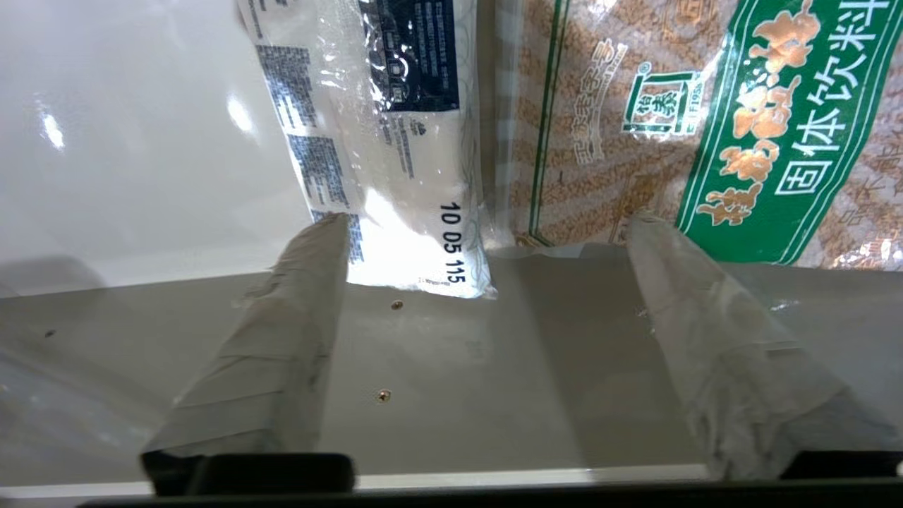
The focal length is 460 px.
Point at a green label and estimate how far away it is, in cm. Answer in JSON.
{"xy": [671, 113], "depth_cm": 19.8}
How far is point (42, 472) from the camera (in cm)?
25.2
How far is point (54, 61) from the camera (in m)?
0.221
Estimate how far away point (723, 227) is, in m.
0.228
